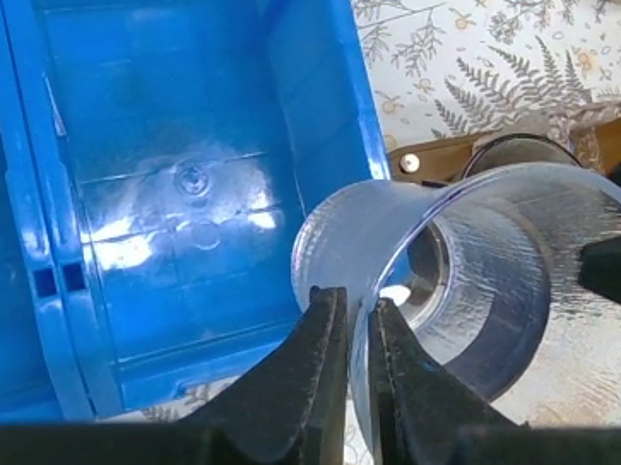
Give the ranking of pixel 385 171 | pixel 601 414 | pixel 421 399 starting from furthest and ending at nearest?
pixel 385 171
pixel 601 414
pixel 421 399

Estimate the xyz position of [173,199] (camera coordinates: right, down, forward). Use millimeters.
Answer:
(-79, -19, 400)

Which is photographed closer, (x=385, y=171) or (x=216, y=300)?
(x=385, y=171)

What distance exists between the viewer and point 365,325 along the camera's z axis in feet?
0.433

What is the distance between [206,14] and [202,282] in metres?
0.163

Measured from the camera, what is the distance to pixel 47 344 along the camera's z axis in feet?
0.886

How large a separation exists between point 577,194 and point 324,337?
0.255ft

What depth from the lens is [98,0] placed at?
0.387m

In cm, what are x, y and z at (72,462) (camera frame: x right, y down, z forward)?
(-1.2, 1.1, 3.4)

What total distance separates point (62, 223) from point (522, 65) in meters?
0.348

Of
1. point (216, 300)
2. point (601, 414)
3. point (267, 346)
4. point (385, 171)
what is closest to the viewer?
point (601, 414)

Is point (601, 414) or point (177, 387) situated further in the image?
point (177, 387)

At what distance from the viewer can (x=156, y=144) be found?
1.313 feet

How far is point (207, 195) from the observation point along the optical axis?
0.405 meters

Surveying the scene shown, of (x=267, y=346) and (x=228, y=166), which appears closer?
(x=267, y=346)

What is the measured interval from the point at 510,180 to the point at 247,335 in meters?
0.260

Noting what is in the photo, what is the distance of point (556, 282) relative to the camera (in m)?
0.180

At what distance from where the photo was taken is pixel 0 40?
27.8 cm

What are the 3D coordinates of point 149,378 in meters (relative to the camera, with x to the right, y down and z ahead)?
(-0.078, 0.071, 0.334)

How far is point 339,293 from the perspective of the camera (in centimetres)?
14.0

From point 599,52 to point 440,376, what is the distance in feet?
1.593

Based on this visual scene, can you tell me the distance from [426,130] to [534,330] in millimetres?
284

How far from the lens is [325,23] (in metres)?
0.330
